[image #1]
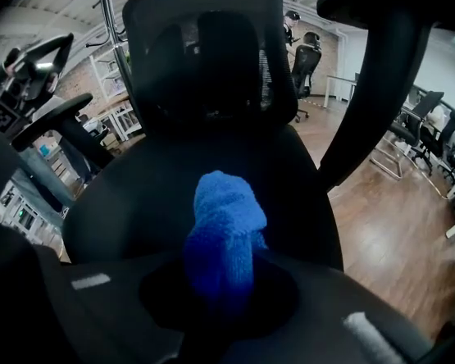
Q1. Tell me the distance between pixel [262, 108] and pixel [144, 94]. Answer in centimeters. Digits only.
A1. 34.5

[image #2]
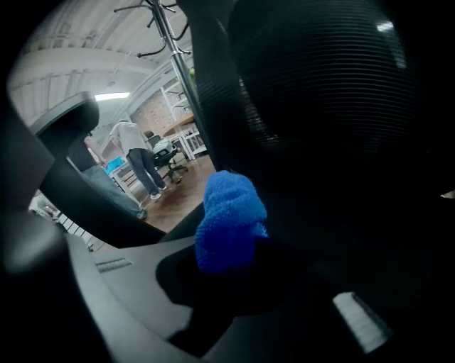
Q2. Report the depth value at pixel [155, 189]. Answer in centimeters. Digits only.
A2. 150.8

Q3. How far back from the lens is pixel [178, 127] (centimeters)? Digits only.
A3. 65.0

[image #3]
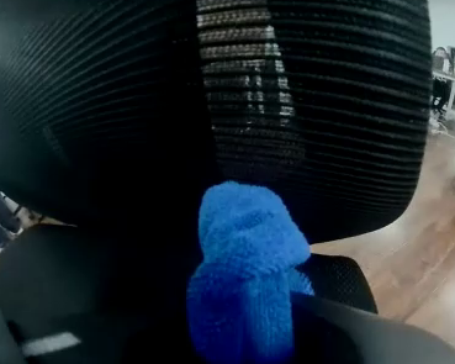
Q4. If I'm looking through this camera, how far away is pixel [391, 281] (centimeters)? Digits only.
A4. 47.2

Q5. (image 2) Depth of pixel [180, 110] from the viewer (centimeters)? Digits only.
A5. 223.5

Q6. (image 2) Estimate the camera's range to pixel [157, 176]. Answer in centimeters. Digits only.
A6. 151.4

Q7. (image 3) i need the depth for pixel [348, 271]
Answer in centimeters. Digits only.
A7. 10.6

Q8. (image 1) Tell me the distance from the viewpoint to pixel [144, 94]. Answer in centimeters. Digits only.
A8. 28.1

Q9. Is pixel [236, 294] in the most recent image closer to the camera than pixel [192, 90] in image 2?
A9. Yes

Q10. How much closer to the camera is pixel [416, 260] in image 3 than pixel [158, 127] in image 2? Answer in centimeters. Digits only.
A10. 240.4

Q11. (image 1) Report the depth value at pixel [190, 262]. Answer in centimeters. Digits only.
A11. 6.5

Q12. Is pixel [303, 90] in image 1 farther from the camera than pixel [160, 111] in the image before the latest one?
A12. No

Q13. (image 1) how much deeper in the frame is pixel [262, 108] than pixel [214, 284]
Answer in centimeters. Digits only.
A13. 23.8

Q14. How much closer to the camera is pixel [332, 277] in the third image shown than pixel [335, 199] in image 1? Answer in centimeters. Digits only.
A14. 57.3

